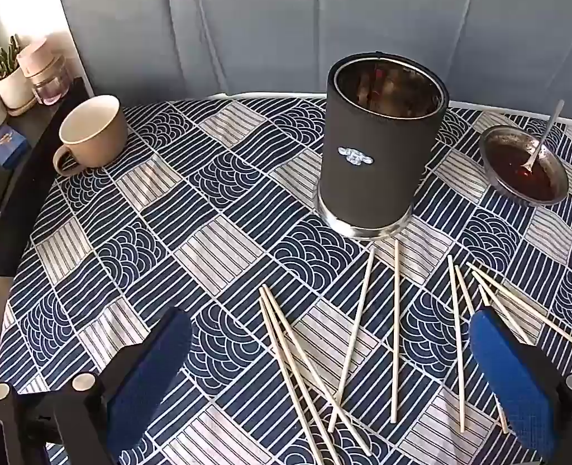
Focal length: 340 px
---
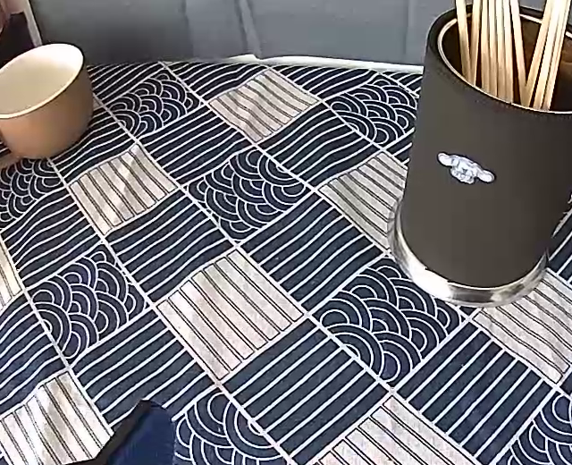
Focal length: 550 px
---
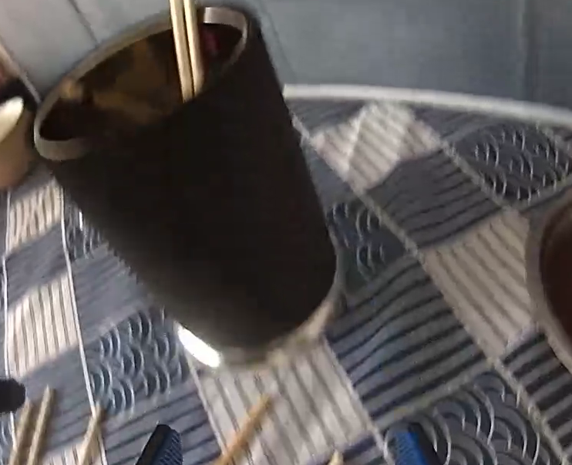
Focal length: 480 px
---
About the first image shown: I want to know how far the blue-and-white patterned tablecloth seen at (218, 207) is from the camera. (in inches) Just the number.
15.6
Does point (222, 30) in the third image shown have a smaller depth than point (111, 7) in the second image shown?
yes
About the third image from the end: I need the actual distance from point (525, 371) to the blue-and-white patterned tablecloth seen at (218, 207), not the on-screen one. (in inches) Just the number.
14.3
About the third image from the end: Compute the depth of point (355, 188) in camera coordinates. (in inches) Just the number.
12.3
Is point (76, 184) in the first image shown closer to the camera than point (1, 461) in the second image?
no
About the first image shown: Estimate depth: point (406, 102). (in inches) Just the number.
12.1
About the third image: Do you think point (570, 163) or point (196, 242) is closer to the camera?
point (196, 242)
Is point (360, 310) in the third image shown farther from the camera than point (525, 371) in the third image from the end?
yes
